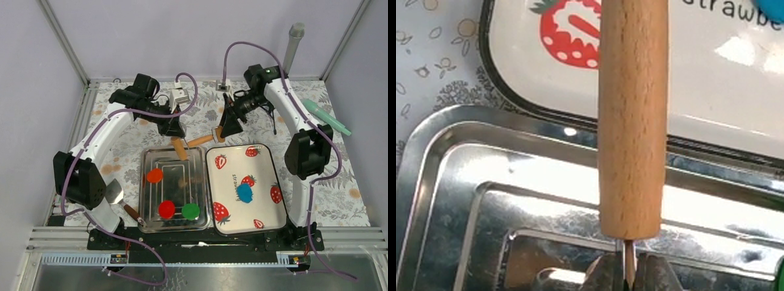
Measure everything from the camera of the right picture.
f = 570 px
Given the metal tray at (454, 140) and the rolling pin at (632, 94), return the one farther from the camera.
The metal tray is the farther one.
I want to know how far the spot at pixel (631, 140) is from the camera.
Looks like 14.0 cm.
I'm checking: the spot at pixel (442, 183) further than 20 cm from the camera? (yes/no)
yes
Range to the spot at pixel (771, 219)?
37.7 cm, roughly.
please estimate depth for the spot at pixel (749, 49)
Somewhere near 39.0 cm.
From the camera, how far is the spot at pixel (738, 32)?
About 39.0 cm from the camera.
